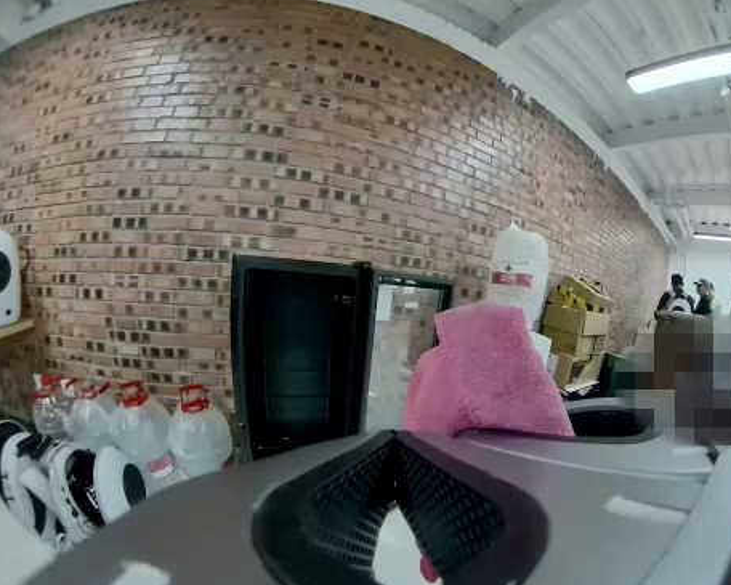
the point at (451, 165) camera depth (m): 1.155
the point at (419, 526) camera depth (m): 0.074
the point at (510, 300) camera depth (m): 0.940
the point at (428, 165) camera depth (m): 1.120
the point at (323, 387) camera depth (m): 1.022
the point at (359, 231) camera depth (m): 1.070
